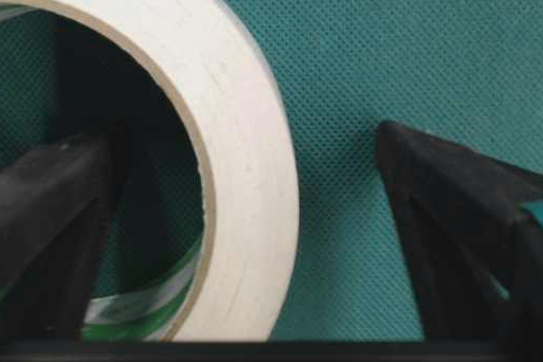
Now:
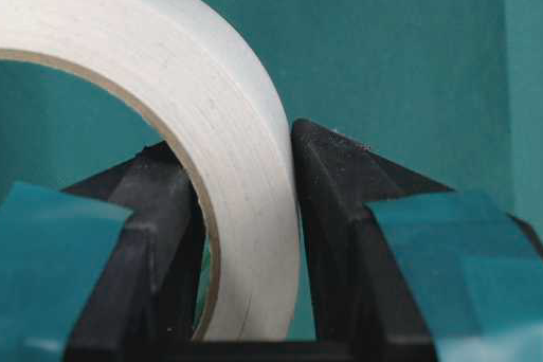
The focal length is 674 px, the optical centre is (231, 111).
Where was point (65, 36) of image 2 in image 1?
moved
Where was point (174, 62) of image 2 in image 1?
moved
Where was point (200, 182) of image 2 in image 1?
moved
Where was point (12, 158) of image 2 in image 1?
out of view
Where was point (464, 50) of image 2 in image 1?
out of view
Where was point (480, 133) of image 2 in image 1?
out of view
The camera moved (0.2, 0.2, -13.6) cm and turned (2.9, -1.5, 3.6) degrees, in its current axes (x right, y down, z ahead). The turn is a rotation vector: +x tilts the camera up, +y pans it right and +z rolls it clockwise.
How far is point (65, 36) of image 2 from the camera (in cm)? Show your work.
Match in image 1: it moved, so can't triangulate
Depth by eye ≈ 11.0 cm
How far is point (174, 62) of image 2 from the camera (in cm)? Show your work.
Match in image 1: it moved, so can't triangulate
Depth by eye ≈ 11.2 cm
